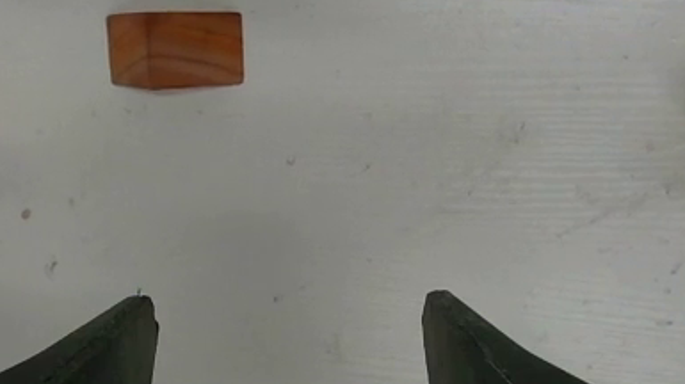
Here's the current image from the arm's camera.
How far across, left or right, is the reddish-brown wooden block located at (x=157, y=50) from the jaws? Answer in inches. 2.1 left
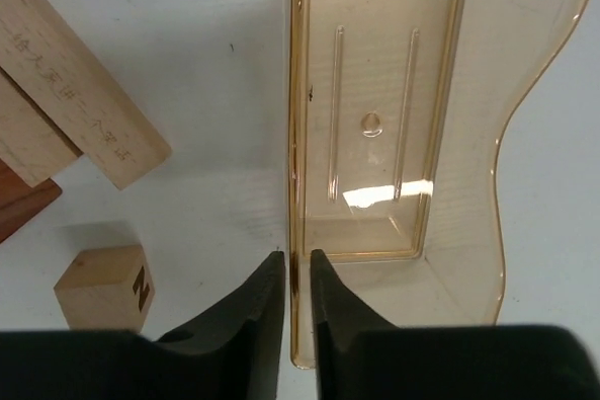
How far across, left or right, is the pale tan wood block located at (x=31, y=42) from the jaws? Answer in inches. 3.7 left
